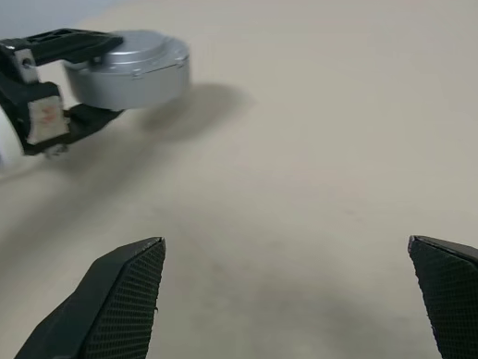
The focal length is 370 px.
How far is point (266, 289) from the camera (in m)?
0.197
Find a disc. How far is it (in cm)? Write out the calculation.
Pixel: (133, 66)
Edge pixels: (65, 73), (190, 66)
Apparent size = √((190 − 65)² + (73 − 66)²) = 125 px
Physical size ≈ 9.3 cm
Distance = focal length × physical size ÷ apparent size = 370 × 9.3 ÷ 125 = 27.5 cm
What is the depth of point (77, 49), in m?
0.247
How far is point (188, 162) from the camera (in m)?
0.290
